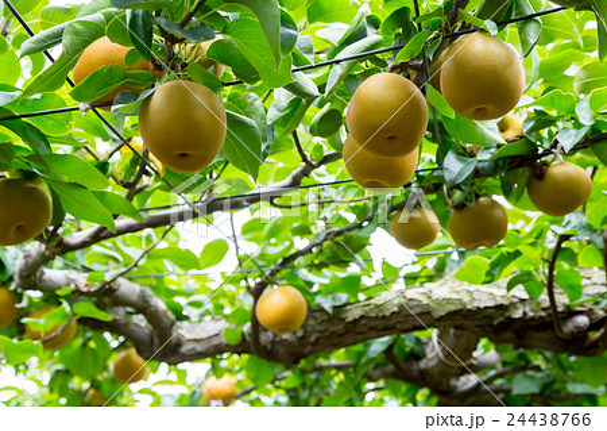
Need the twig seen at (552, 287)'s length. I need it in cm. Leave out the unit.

17.8

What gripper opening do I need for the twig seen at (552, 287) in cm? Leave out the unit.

1.2

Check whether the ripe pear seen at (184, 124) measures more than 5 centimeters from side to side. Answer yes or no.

Yes

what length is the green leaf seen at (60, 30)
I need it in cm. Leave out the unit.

10.6

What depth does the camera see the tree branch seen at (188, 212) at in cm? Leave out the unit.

139.3

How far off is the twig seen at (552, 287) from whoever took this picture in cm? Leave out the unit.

145.2

